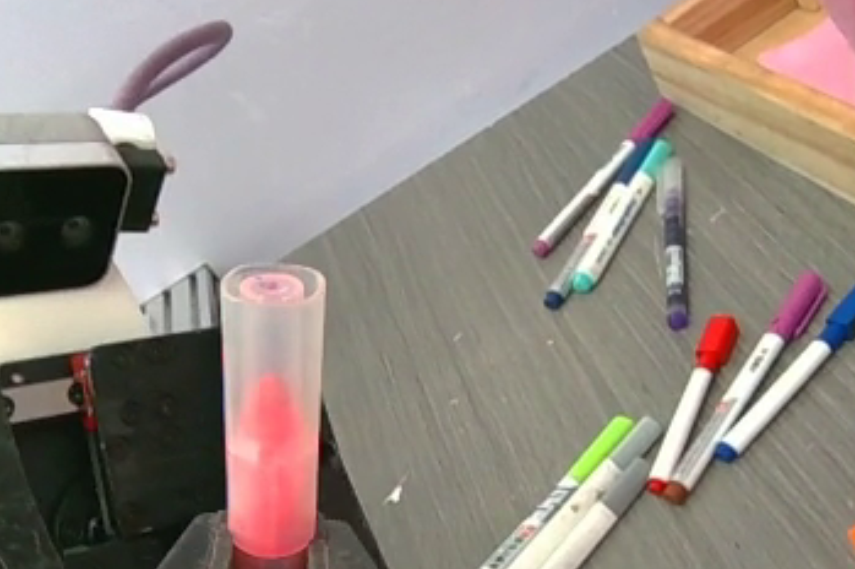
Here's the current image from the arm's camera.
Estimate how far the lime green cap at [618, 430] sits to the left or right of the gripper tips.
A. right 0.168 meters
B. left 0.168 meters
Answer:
A
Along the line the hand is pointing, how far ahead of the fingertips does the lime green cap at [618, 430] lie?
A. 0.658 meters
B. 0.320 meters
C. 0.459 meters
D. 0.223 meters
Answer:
D
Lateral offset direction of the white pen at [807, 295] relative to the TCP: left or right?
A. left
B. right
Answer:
B
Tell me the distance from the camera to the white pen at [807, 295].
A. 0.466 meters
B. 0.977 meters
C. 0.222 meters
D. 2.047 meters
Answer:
A
